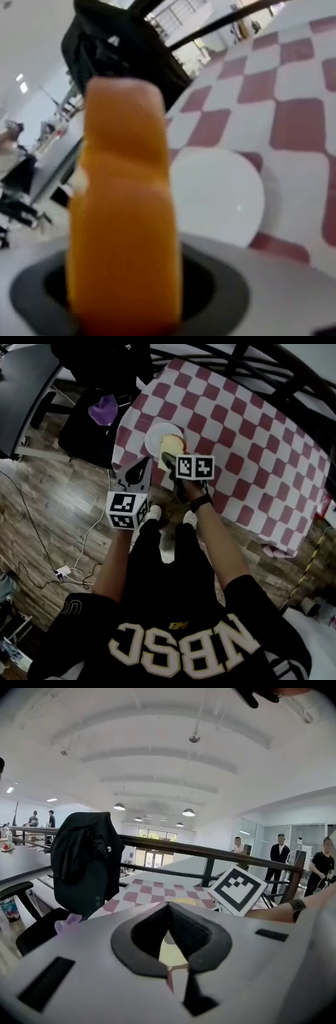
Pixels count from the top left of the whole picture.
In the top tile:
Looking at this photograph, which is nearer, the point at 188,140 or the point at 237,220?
the point at 237,220

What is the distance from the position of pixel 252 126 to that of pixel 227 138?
0.123 ft

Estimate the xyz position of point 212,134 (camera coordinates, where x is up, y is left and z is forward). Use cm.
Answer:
(5.1, -6.9, 26.6)

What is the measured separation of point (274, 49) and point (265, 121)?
0.640 feet

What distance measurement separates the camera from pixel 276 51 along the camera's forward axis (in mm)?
271

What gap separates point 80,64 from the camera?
21.10 inches

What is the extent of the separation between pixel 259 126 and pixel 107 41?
38.3cm

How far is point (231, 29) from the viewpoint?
5109mm

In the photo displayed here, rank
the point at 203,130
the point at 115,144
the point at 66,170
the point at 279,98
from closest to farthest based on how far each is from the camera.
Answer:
1. the point at 115,144
2. the point at 279,98
3. the point at 203,130
4. the point at 66,170

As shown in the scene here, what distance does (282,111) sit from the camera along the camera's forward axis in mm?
208

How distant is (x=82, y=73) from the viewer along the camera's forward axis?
1.855 feet

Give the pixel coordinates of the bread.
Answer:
[120, 210]

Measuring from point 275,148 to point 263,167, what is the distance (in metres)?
0.026

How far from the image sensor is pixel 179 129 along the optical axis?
1.067 feet

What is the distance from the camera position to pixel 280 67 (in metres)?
0.246

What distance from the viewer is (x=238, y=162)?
0.195 m

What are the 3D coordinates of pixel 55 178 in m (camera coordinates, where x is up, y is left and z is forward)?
(-0.064, 0.567, 0.771)

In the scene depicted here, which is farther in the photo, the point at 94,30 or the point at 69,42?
the point at 69,42
